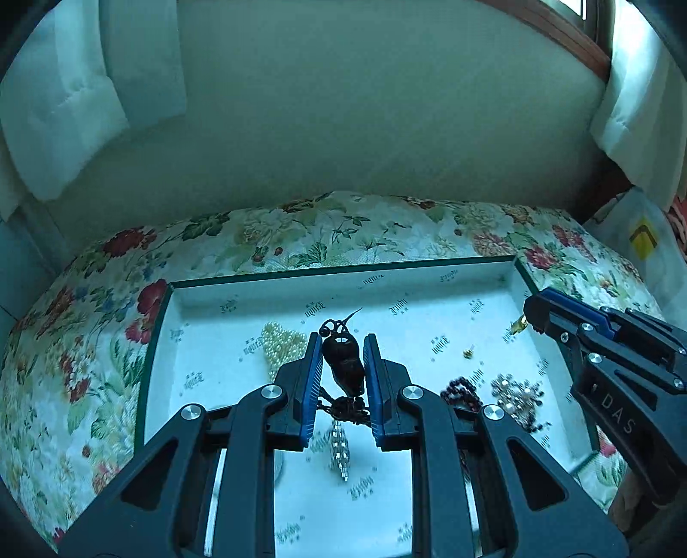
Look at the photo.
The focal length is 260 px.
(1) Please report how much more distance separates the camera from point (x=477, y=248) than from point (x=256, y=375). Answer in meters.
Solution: 0.129
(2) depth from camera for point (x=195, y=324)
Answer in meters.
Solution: 0.207
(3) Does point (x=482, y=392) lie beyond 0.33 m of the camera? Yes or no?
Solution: No
